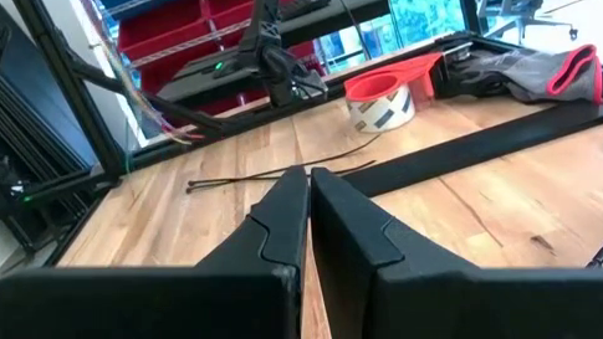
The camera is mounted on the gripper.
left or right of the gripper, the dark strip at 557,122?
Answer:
Going by the photo, right.
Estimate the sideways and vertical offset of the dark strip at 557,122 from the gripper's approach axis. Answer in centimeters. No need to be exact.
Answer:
Shift 30 cm to the right and 10 cm down.
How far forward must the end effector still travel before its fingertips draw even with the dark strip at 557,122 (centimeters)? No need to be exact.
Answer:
Estimated 31 cm.
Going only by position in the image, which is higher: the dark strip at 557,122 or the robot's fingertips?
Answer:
In the image, the dark strip at 557,122 appears higher than the robot's fingertips.
